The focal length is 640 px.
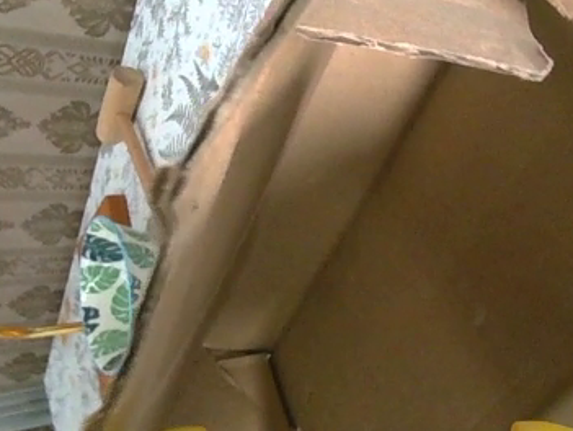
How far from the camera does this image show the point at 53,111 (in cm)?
65.2

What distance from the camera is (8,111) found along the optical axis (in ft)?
2.08

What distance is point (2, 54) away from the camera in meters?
0.59

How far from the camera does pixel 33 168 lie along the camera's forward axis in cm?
69.4

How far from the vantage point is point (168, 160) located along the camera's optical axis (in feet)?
1.74

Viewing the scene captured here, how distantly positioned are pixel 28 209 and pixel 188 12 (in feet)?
1.15

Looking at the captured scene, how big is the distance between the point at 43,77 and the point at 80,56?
0.132ft

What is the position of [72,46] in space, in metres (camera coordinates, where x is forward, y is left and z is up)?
(0.611, 0.196, 0.156)

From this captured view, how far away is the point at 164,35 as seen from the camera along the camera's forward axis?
0.53m

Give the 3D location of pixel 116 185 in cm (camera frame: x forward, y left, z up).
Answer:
(64.0, 16.3, 2.9)

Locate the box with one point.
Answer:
(513, 248)

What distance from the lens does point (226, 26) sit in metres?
0.44

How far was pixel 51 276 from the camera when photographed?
824 millimetres
